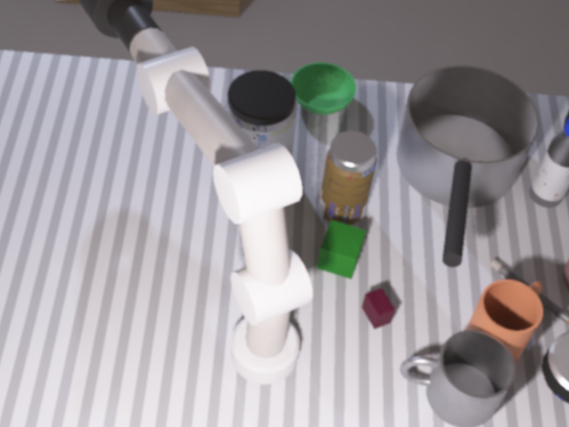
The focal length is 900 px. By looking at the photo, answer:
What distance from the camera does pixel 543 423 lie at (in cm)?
101.2

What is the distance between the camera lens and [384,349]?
1.05m

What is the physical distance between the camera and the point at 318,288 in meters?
1.10

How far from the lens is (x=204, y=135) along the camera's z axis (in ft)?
2.91

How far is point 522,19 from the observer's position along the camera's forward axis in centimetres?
279.7

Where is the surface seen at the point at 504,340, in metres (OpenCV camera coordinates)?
(0.240, 0.139, 0.990)

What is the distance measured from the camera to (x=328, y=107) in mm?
1271

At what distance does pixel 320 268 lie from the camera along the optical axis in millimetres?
1111

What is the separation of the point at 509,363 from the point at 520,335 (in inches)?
1.30

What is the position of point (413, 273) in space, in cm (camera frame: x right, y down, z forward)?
(15.9, 7.4, 112.0)

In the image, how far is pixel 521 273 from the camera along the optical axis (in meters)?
1.13

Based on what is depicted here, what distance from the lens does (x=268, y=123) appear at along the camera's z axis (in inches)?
41.81

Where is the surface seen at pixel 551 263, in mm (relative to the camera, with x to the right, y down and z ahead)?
(336, 62, 1143)
